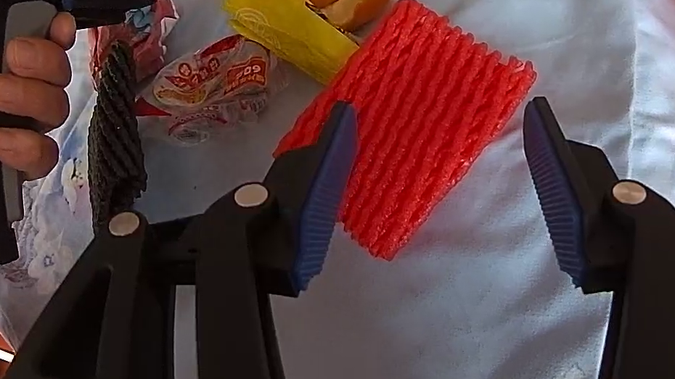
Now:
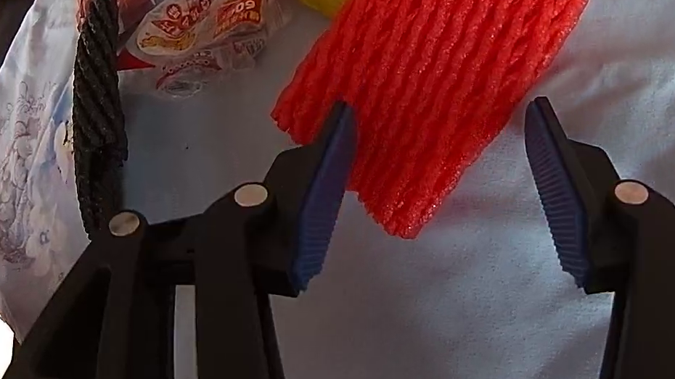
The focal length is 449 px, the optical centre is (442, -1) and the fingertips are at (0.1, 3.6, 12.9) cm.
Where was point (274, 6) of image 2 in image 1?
[275, 72]
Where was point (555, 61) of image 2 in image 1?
[507, 125]
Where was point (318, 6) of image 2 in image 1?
[314, 74]
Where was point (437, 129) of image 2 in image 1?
[413, 173]
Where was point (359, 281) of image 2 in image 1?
[346, 296]
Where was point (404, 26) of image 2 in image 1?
[387, 90]
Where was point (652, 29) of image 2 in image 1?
[586, 98]
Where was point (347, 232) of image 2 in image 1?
[338, 252]
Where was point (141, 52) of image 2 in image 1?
[158, 101]
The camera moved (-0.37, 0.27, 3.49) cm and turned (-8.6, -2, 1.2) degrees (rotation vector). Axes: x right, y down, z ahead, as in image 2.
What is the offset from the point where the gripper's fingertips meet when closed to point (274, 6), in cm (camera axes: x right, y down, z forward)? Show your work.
Same point in image 1: (275, 72)
Lens distortion: too large to triangulate
Depth by eye: about 17.1 cm
Right of the camera: about -6.7 cm
Down from the camera: about 0.3 cm
From the fingertips = (right, down, depth) - fingertips = (-6.7, 0.3, 17.1) - (0.1, 3.6, 12.9) = (-6.8, -3.3, 4.2) cm
Is that point where the fingertips would close? no
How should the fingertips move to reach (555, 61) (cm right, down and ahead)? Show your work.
Same point in image 1: (507, 125)
Lens distortion: small
Without the rotation = (507, 125) rotated by (8.6, 2, -1.2) degrees = (523, 54)
Parallax in x = 523 - 555 = -32 px
Pixels from centre = 523 - 442 = 81 px
Depth = (focal length * move right - pixels from centre * move ahead) / parallax = (449 * (-0.37) - 81 * 3.49) / (-32) = (-166.13 - 282.69) / (-32) = -448.82 / (-32) = 14.0 cm
Right of the camera = (x - centre x) * depth / focal length = (555 - 442) * 14.0 / 449 = 3.5 cm
Down from the camera = (y - centre y) * depth / focal length = (61 - (-1)) * 14.0 / 449 = 1.9 cm
From the fingertips = (right, down, depth) - fingertips = (3.5, 1.9, 14.0) - (0.1, 3.6, 12.9) = (3.4, -1.7, 1.1) cm
Is that point where the fingertips would close? maybe
